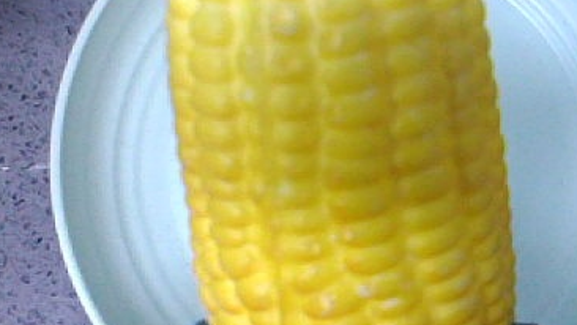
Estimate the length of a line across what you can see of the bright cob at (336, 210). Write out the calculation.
Real size: about 4.1 cm
Edge pixels: (193, 225), (506, 193)
Apparent size = sqrt((506 - 193)^2 + (225 - 193)^2) = 315 px
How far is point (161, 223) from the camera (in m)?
0.249
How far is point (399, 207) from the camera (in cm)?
9.2
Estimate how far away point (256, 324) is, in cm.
9.8
